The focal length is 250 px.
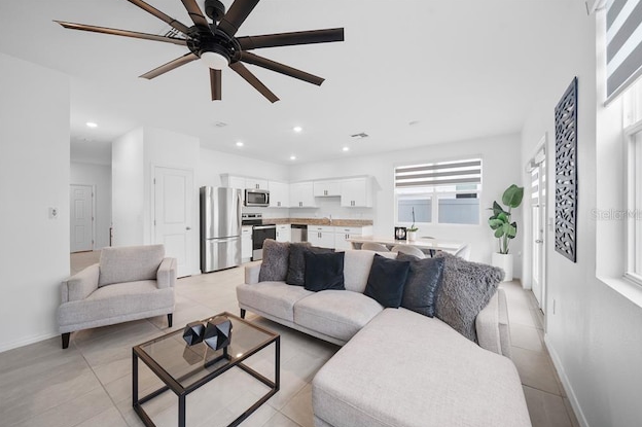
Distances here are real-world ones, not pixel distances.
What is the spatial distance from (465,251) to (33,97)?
189 inches

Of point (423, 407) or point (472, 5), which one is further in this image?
point (472, 5)

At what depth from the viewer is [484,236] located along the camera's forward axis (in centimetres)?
471

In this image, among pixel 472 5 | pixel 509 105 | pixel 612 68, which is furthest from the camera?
pixel 509 105

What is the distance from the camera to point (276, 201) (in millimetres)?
6790

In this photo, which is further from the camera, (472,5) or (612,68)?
(472,5)

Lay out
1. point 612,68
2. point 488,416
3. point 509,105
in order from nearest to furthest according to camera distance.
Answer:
point 488,416 → point 612,68 → point 509,105

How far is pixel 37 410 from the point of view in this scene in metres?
1.57

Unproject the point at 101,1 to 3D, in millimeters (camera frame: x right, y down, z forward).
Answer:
(-1461, -1411, 1675)

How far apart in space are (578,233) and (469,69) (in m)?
1.75

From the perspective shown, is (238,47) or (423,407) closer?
(423,407)

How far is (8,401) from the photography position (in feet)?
5.36

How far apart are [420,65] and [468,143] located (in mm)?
3168

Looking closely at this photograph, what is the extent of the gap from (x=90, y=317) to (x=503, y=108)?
17.3 feet

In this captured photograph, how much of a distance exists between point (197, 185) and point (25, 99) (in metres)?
2.72

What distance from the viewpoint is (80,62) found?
2372mm

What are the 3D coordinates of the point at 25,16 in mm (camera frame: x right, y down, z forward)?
(-2156, -1433, 1840)

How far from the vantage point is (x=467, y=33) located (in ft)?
6.34

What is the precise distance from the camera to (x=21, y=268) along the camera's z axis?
235 cm

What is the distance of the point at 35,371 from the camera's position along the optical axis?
193 cm

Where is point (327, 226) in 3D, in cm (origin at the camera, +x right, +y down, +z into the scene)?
(18, 35, 641)

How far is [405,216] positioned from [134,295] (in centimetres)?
505

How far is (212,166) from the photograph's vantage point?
18.3 ft
